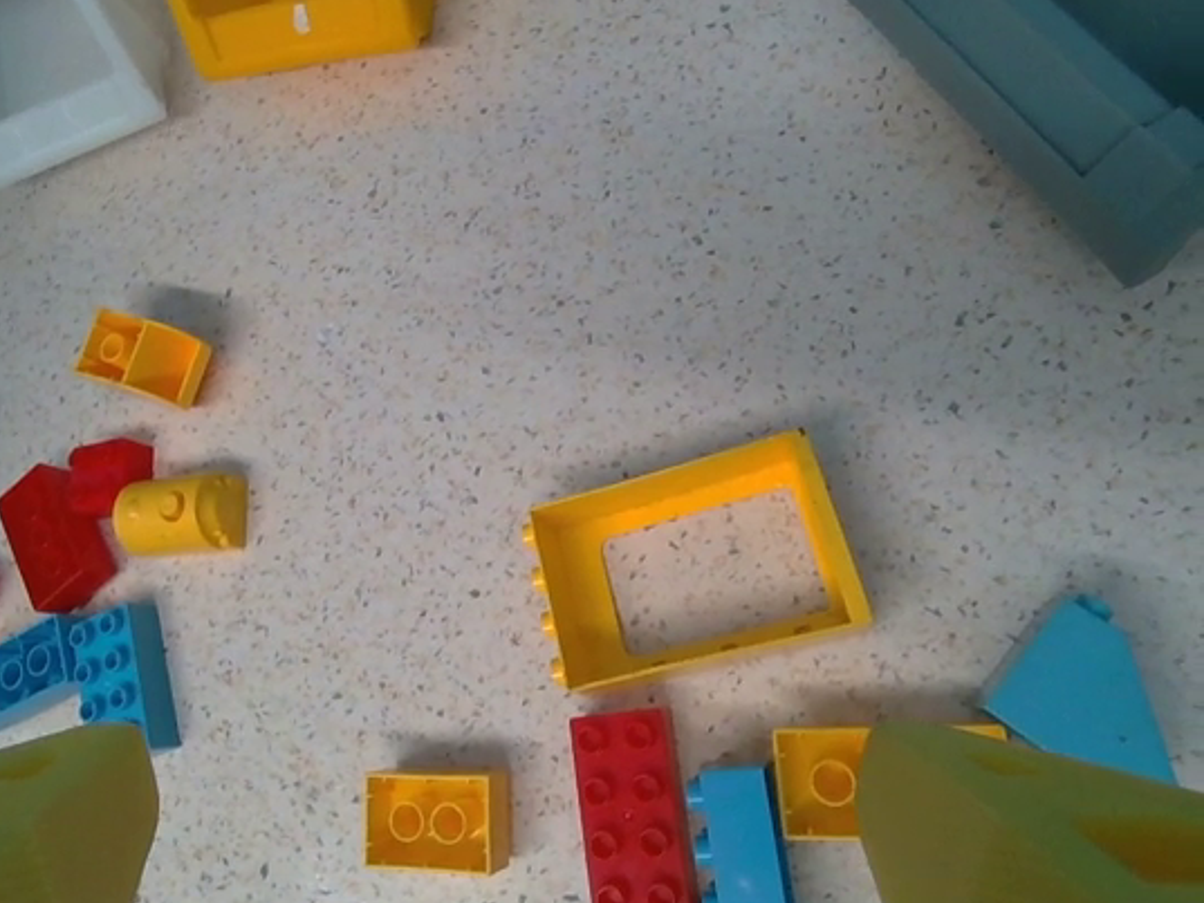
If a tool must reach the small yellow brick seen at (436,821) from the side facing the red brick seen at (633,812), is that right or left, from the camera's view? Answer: right
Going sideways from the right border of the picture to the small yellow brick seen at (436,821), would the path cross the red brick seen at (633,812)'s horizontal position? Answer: yes
